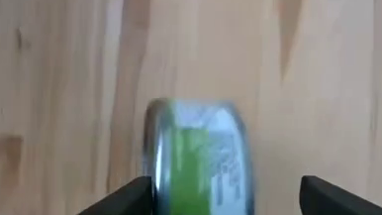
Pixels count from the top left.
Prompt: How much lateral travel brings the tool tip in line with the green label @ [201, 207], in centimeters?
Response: left 1.0

